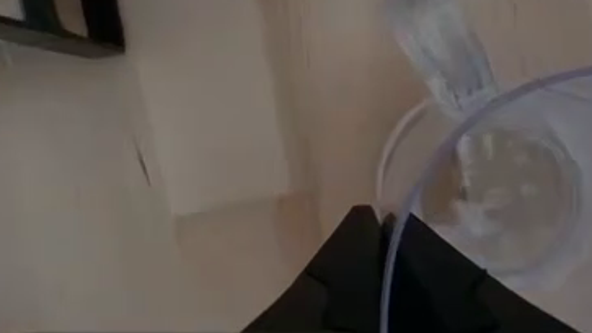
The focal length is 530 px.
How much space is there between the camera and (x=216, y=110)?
15.1cm

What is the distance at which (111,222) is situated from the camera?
0.158m

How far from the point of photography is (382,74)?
0.474 feet

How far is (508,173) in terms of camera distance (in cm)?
14.4

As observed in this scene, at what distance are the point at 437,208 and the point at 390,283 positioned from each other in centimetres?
6.6

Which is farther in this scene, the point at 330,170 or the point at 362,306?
the point at 330,170

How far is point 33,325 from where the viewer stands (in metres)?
0.165

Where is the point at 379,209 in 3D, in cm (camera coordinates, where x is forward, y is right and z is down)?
(15.0, 2.4, 1.2)

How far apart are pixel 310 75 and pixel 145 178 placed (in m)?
0.056

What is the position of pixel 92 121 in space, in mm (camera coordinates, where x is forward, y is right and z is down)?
(155, -58, -13)

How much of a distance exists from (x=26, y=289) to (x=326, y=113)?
10.4 centimetres

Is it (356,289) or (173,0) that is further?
(173,0)

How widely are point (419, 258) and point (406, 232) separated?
0.012 meters

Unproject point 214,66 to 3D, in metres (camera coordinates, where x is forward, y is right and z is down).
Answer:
(0.149, -0.023, -0.028)

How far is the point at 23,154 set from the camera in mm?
159

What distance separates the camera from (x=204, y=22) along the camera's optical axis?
148 millimetres

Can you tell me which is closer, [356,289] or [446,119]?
[356,289]

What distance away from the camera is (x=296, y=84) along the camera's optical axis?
147 millimetres

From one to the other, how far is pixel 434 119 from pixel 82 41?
9.6 cm

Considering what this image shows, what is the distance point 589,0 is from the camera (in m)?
0.136

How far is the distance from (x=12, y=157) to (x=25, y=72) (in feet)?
0.082
